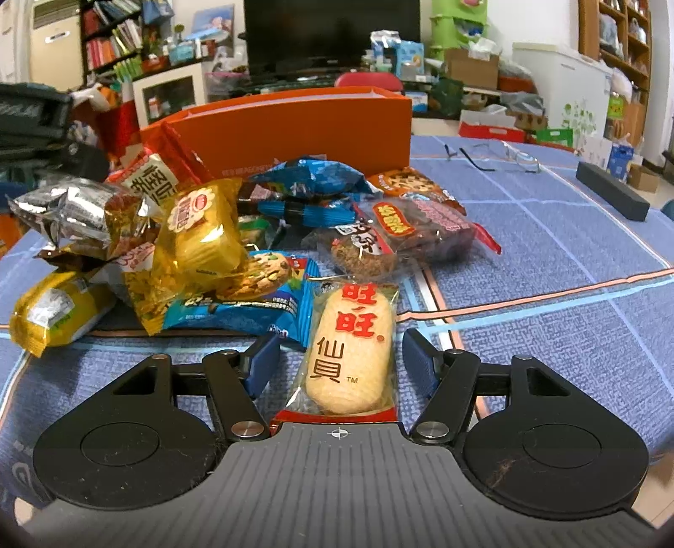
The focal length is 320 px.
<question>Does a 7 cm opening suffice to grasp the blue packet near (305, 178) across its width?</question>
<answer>yes</answer>
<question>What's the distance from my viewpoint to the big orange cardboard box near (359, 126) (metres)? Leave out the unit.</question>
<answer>0.293</answer>
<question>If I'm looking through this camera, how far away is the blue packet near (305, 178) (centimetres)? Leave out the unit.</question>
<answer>21.5</answer>
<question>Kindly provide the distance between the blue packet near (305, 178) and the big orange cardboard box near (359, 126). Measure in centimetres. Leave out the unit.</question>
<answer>11.7</answer>
